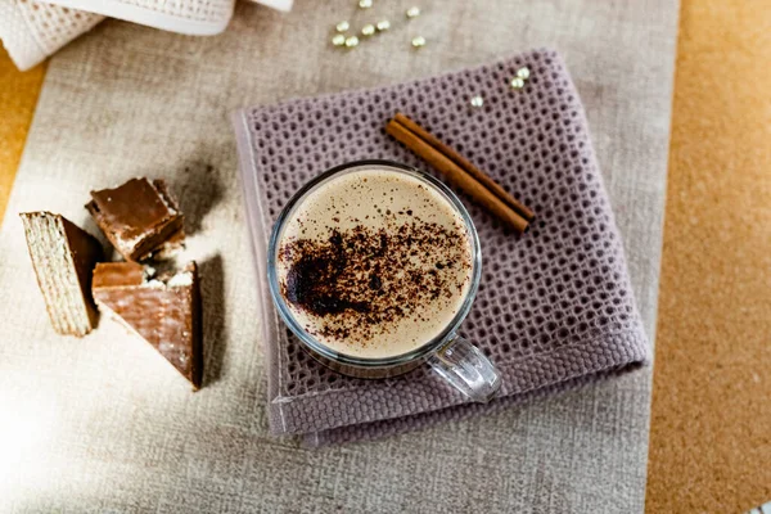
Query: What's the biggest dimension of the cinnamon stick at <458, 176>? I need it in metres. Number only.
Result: 0.076
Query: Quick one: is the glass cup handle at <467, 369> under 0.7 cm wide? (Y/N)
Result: N
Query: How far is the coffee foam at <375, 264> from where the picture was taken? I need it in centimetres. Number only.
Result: 47.9
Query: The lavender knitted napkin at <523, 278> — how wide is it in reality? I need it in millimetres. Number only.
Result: 160
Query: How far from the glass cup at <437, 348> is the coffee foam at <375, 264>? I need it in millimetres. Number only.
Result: 42
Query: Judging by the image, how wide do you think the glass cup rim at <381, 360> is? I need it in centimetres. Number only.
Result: 8.4
